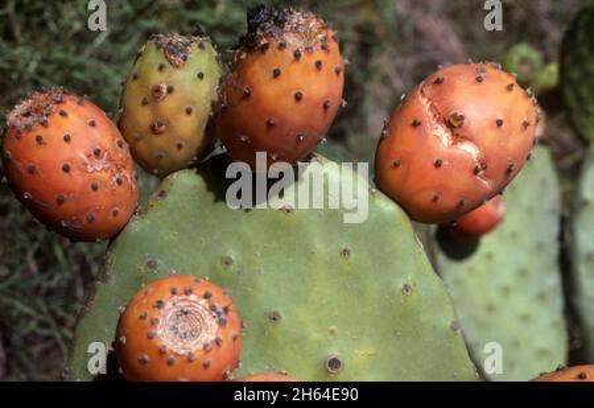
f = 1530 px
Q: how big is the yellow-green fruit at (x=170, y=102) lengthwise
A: Roughly 61 millimeters.
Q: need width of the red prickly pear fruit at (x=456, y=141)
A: Roughly 56 millimeters.
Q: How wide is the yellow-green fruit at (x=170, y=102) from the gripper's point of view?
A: Something like 39 millimeters.
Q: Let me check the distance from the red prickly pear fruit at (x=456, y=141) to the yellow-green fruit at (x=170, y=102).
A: Estimated: 123 millimeters.
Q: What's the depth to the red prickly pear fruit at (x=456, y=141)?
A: Around 646 millimeters.
